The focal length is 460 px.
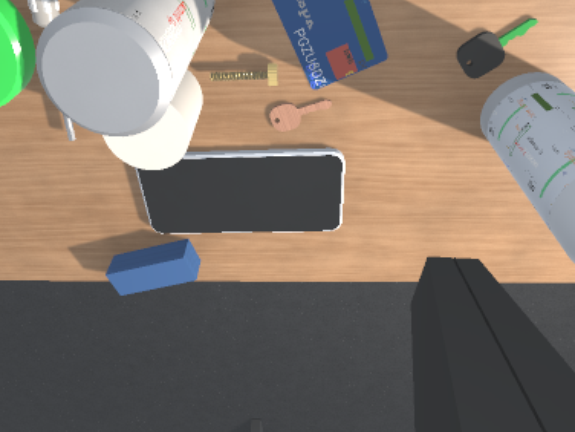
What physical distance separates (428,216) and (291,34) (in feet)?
0.620

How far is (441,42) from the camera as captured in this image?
29.5 centimetres

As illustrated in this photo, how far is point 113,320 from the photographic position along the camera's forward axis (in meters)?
1.840

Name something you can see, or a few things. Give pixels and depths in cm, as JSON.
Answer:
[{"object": "card", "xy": [324, 8], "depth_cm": 28.1}, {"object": "cylinder", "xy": [165, 132], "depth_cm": 27.6}, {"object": "can", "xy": [127, 45], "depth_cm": 16.4}, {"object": "key", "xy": [294, 114], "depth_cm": 32.4}, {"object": "bolt", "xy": [250, 75], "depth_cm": 30.0}, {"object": "phone", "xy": [246, 192], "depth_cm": 36.1}]

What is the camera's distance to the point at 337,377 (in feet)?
6.777

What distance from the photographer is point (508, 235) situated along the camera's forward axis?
39.9cm

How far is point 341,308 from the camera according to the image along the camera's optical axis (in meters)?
1.778

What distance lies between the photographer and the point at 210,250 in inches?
16.23

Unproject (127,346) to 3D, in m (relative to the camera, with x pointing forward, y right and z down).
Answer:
(1.947, -0.673, 0.547)

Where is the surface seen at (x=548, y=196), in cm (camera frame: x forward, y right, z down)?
(24.6, 13.5, -1.0)

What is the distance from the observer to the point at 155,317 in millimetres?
1825

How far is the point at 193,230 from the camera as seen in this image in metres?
0.387
